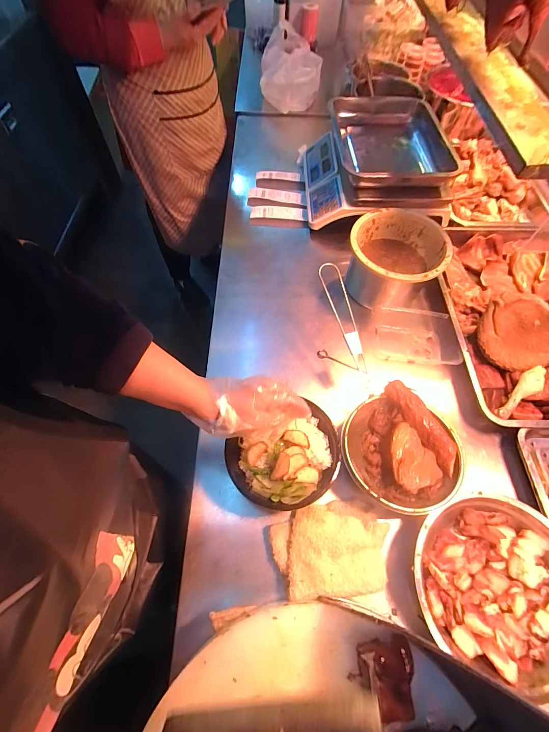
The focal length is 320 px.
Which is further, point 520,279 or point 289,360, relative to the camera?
point 520,279

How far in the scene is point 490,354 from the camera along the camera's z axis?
0.597 metres

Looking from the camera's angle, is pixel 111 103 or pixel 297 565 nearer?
pixel 297 565

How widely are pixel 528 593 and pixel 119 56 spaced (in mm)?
1404

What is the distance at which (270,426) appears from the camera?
0.408 m

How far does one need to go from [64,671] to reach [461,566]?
0.469 m

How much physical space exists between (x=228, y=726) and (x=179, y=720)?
0.051 m

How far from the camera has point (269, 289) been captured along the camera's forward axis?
73.7 cm

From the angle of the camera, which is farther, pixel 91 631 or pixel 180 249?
pixel 180 249

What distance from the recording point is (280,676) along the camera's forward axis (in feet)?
1.187

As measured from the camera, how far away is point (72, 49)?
94.4cm

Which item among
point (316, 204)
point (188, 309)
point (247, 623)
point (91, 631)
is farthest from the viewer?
point (188, 309)

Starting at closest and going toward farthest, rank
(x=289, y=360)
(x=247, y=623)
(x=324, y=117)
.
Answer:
(x=247, y=623)
(x=289, y=360)
(x=324, y=117)

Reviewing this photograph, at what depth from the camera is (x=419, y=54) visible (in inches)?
43.93

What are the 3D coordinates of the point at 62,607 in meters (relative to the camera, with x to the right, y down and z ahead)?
(-0.125, 0.143, 0.188)

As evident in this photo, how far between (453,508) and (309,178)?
0.884 meters

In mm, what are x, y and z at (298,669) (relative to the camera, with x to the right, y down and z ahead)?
(28, 348, 365)

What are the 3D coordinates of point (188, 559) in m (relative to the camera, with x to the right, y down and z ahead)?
(-0.196, 0.439, 0.723)

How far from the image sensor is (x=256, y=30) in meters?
1.382

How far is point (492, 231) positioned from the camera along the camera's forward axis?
76.7cm

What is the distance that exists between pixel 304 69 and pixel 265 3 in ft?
2.432

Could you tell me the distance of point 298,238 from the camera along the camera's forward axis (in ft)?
2.733

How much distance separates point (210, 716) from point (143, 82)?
1.297m
